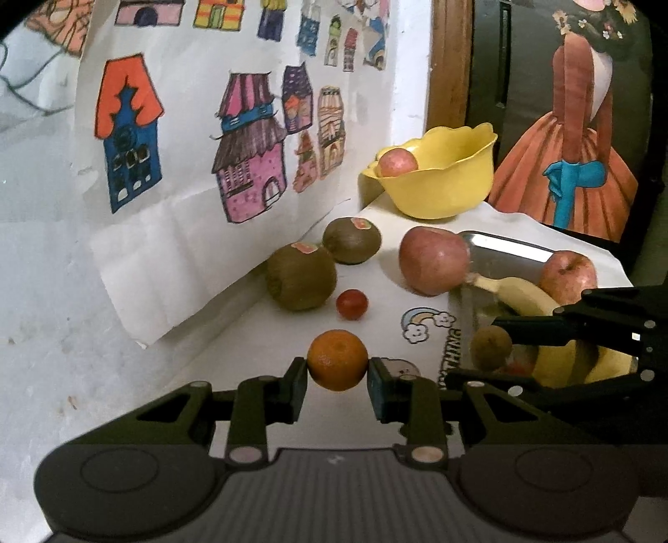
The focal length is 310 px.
If a robot misplaced the small round orange citrus fruit at pixel column 337, row 359 onto the red apple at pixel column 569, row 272's location, which direction in the image fixes it, right or left?

Left

The gripper is over the small round orange citrus fruit at pixel column 337, row 359 and must go to the red apple. Which way across the image should it move, right or left?

Right

To make 'the red apple is ___ the camera than the small round orange citrus fruit at pixel column 337, row 359' false, which would you put in the blank, closer to or farther from?

Closer to

If someone blew on the metal tray at pixel column 497, row 257 from the side facing the middle of the photo, which way would it drift in the image, left or right?

Right

